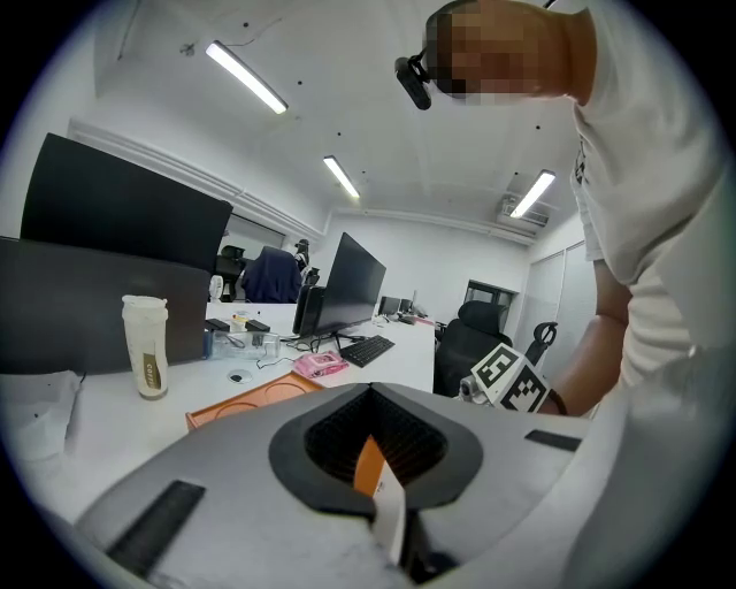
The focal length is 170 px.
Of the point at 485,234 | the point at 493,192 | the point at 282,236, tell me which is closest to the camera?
the point at 493,192

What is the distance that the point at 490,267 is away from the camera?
10.238 ft

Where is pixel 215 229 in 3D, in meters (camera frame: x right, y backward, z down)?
(-0.503, -0.439, -0.212)

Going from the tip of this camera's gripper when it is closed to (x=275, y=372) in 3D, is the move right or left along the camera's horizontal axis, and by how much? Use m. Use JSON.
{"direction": "left", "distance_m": 0.286}

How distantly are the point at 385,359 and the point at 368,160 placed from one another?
132.84 inches

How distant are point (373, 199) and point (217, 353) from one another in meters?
4.302

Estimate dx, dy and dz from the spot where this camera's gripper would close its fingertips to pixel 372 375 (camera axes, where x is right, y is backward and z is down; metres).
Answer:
(0.005, -0.493, 0.250)

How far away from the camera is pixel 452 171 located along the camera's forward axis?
249.4 centimetres

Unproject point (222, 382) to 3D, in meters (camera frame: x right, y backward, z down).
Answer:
(-0.360, -0.322, 0.219)

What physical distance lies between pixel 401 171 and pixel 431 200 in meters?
1.001

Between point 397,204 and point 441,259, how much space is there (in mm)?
1618

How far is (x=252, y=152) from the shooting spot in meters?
2.156

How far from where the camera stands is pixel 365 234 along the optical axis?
3918mm

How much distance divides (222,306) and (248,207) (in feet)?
8.953

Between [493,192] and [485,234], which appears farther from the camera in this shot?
[485,234]

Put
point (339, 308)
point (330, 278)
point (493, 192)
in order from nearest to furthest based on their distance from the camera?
point (330, 278)
point (339, 308)
point (493, 192)

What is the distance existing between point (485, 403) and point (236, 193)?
11.571ft

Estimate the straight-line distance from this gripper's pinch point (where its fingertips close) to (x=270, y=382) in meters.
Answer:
0.315

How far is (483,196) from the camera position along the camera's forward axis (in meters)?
2.781

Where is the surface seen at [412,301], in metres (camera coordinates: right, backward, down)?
(0.845, -3.261, 0.159)

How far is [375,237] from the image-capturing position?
3.842 metres

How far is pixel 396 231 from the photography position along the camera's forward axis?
371.8 centimetres

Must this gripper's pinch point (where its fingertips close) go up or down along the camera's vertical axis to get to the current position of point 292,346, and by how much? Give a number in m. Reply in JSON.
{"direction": "down", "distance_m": 0.164}

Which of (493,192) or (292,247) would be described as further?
(292,247)

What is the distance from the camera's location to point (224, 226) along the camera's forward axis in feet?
1.529

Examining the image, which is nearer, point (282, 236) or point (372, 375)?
point (372, 375)

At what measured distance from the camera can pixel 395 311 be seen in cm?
220.2
